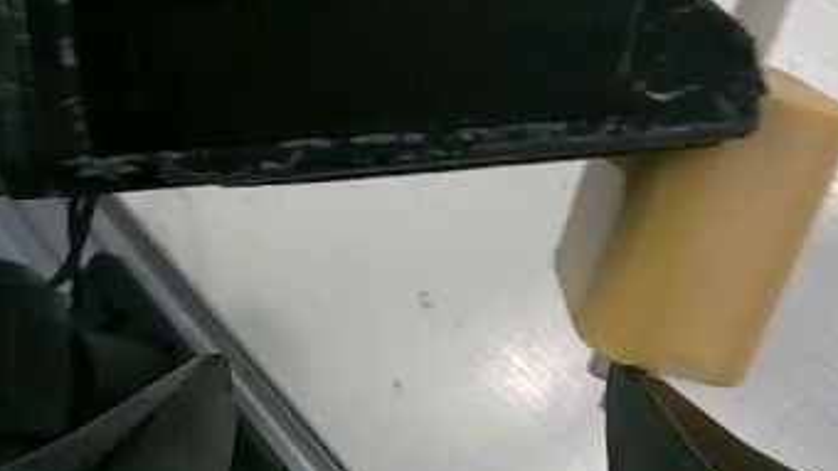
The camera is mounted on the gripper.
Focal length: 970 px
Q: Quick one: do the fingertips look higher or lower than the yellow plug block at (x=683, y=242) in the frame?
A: lower
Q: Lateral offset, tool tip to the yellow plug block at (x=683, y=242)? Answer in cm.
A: right by 3.6 cm
